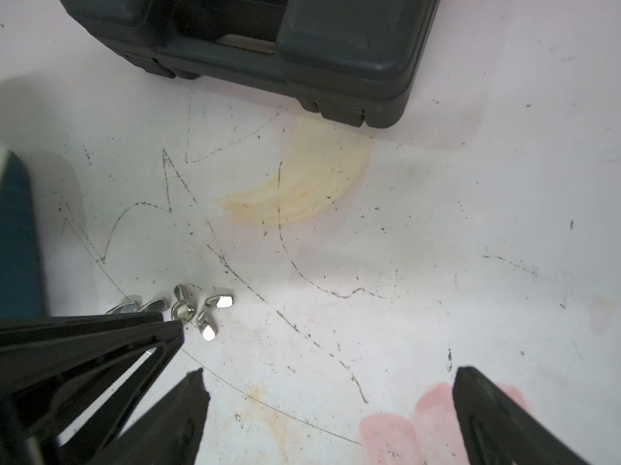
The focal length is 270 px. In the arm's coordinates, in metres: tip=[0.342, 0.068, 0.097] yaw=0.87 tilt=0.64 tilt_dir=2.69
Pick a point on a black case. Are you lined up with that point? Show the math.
Black case: at (344, 60)
Spot straight below the gripper: (352, 334)
Offset right in the image: about 0.003 m
Offset up in the image: about 0.132 m
Image right, in the arm's axes = (cos(yaw), sin(yaw)) = (cos(0.87), sin(0.87)) = (0.645, 0.764)
Image up, in the arm's axes = (-sin(yaw), cos(yaw)) = (-0.764, 0.645)
Move = offset right * image right + offset up * image up = 0.003 * (0.645, 0.764) + 0.132 * (-0.764, 0.645) = (-0.099, 0.087) m
New position = tip + move = (0.342, 0.068) + (-0.099, 0.087) = (0.243, 0.155) m
Length of the move = sqrt((-0.099)^2 + 0.087^2) = 0.132 m
Lined up (within 0.02 m)? 0.132 >= 0.02, so no
